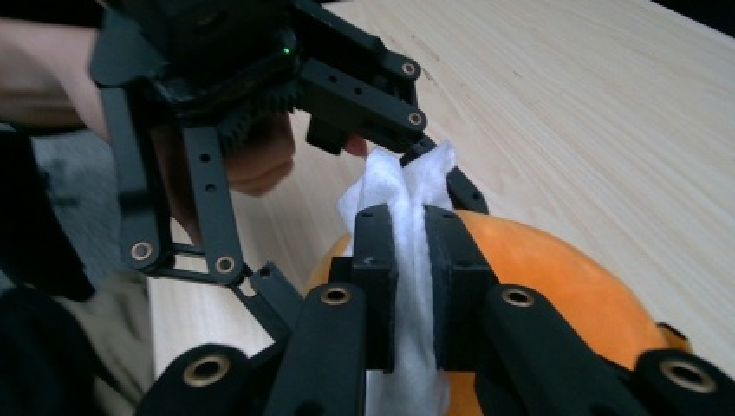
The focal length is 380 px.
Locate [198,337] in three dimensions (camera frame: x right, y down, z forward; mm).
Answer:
(-91, 70, 203)

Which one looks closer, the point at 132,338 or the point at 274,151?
the point at 274,151

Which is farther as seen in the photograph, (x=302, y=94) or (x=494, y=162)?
(x=494, y=162)

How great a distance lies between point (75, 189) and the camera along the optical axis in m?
1.164

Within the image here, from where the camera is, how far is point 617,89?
0.346m

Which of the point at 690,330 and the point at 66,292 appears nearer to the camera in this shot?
the point at 690,330

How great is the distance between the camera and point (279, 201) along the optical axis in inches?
10.37

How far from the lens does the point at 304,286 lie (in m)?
0.222

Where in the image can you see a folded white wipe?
[404, 186]

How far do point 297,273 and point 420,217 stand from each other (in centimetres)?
15.7

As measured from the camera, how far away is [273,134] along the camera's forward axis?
161 mm

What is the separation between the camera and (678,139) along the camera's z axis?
0.302 m

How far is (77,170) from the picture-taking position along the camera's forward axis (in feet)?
3.992

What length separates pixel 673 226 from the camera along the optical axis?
247 millimetres

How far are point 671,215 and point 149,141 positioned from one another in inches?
12.06

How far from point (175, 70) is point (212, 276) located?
65 mm

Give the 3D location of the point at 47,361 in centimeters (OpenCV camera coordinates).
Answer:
(-20.7, 9.9, 24.2)

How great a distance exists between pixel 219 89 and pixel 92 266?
112.3 cm
